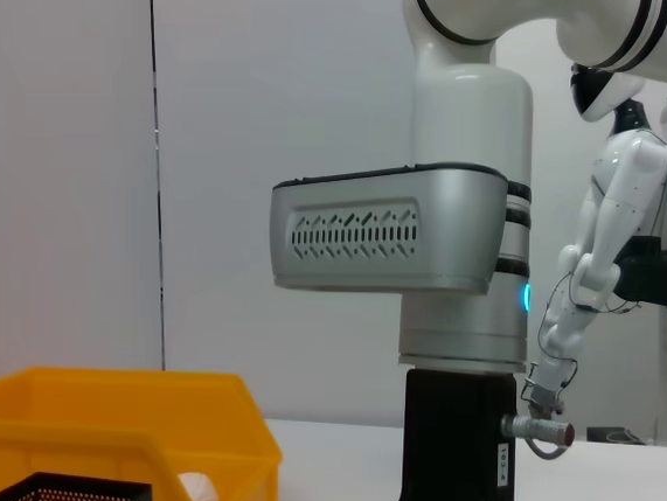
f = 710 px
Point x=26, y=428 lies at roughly 0.43 m from the camera.
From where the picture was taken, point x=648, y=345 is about 2.38 m away.
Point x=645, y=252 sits 1.89 m from the camera.
